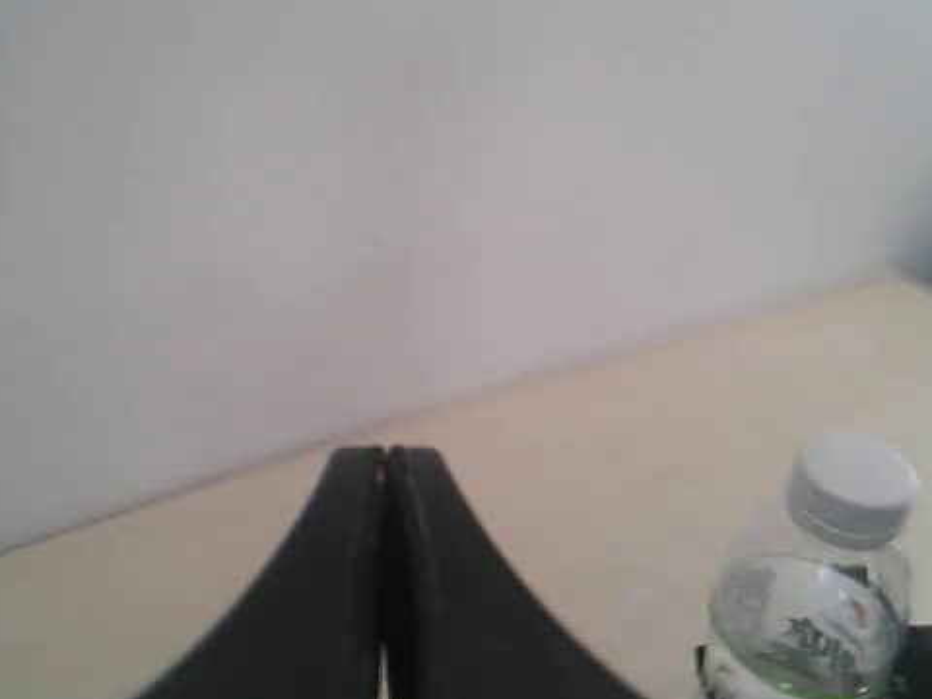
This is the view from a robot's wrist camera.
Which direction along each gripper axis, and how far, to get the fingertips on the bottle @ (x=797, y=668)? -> 153 mm right, 197 mm down and 186 mm forward.
